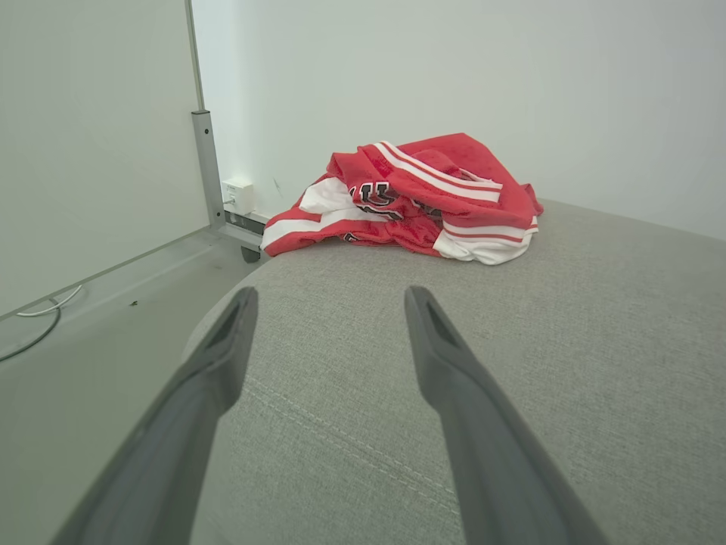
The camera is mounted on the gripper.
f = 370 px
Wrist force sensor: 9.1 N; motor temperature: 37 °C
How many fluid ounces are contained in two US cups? 16 fluid ounces
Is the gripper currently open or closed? Open
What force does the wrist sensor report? 9.1 N
Depth-wise, which is further back, point <39, 396> or point <63, 189>? Use a full sentence. Ranking point <39, 396> and point <63, 189> by depth, the farther comes out as point <63, 189>.
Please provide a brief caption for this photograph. A crumpled sports garment before a robotic gripper
Compare the depth of the garment at pixel <411, 201> and point <170, 277>; which is closer to the camera? Use a full sentence. From the camera's viewpoint, the closer of the garment at pixel <411, 201> and point <170, 277> is the garment at pixel <411, 201>.
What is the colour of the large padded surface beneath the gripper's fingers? Grey
